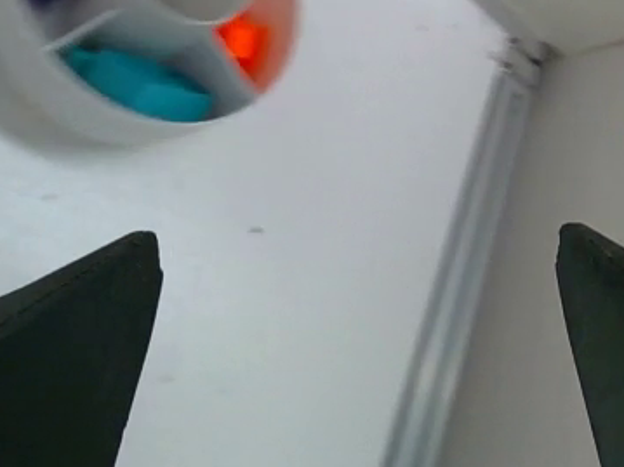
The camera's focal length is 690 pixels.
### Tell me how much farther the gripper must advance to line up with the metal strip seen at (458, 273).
21.2 cm.

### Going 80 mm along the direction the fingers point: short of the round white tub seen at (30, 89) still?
Yes.

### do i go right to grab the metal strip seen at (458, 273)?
Yes.

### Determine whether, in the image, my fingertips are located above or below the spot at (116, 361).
Above.

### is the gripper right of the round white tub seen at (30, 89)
Yes.

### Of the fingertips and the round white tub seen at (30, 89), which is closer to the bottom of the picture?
The fingertips.

